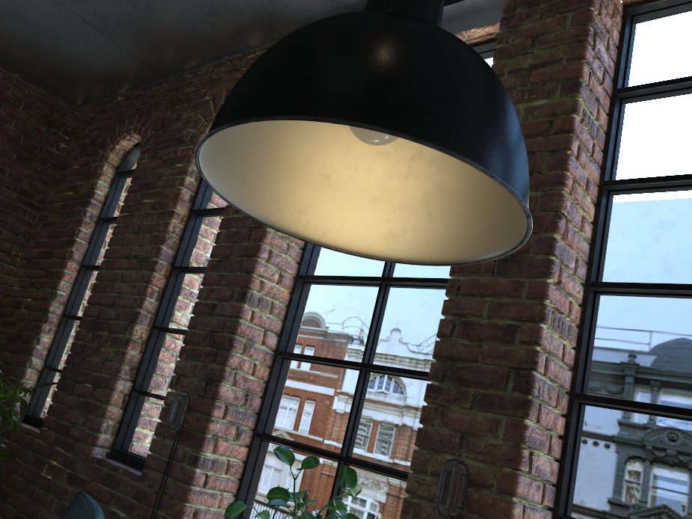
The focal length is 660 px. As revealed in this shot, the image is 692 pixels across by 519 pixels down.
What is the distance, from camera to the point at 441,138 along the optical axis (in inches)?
32.4

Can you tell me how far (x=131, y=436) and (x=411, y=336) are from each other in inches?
56.5

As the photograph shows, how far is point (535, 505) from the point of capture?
1850 mm

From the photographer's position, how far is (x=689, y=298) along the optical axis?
6.41ft

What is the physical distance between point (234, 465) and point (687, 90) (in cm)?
206

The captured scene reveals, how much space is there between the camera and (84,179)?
13.1 ft

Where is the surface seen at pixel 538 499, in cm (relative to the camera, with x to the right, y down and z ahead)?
(51, 64, 184)

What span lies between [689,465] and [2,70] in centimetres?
425

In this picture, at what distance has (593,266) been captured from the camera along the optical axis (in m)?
2.11

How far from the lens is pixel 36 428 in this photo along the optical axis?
338 centimetres

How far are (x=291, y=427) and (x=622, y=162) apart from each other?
60.2 inches

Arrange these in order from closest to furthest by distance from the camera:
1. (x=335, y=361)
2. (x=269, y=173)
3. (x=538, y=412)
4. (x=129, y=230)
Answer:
1. (x=269, y=173)
2. (x=538, y=412)
3. (x=335, y=361)
4. (x=129, y=230)

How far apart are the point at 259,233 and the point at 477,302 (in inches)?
42.2

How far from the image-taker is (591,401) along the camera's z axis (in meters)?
1.97

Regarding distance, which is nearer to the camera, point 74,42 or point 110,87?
point 74,42

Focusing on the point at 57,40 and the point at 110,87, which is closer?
the point at 57,40

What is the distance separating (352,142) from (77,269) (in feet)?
9.80

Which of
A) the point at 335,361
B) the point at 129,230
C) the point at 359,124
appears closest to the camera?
the point at 359,124

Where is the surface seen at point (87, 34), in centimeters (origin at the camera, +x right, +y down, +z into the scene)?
(-145, -126, 353)

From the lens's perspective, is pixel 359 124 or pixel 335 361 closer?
pixel 359 124

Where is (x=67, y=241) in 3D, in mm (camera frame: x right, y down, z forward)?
(-1672, -104, 3808)

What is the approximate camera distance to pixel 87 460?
2884mm

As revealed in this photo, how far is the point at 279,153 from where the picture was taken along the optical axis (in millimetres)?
1243
